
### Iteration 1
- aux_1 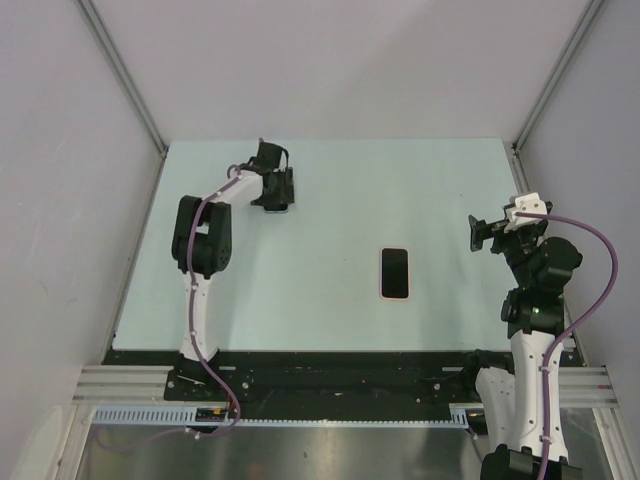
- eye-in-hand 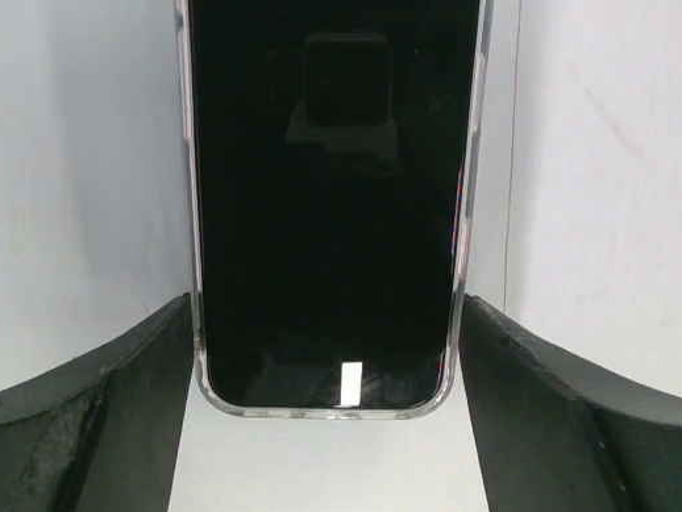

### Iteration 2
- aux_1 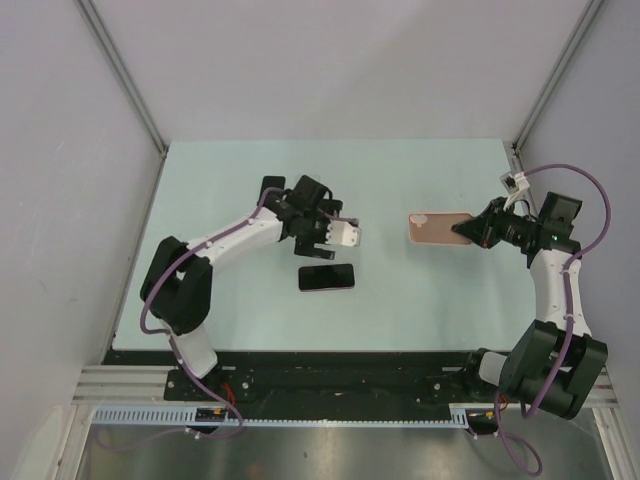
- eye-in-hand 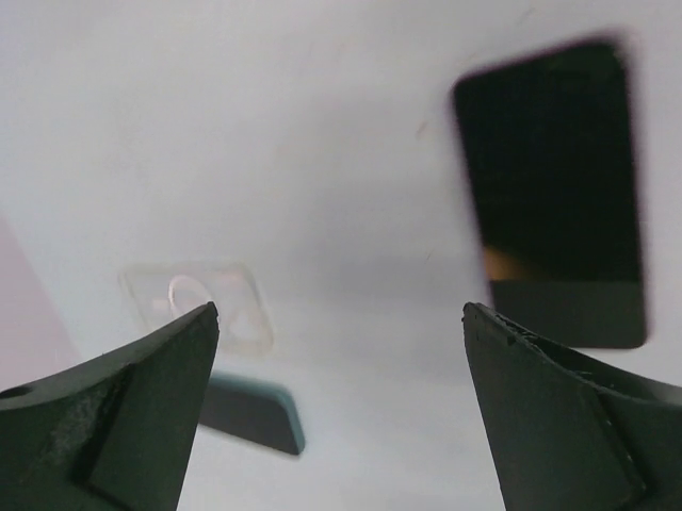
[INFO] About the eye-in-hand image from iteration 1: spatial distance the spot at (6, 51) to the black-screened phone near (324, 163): 8.5 cm
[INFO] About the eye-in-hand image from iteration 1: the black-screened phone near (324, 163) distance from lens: 13.0 cm
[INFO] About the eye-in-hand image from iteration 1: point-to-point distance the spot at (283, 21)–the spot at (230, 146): 3.3 cm
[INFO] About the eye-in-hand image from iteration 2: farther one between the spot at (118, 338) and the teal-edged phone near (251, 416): The spot at (118, 338)
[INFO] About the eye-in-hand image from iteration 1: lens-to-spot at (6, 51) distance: 12.6 cm
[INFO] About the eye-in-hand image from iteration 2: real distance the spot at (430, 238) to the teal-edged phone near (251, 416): 24.7 cm
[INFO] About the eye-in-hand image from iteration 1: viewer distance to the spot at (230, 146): 12.8 cm
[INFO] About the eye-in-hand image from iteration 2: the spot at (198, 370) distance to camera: 12.8 cm
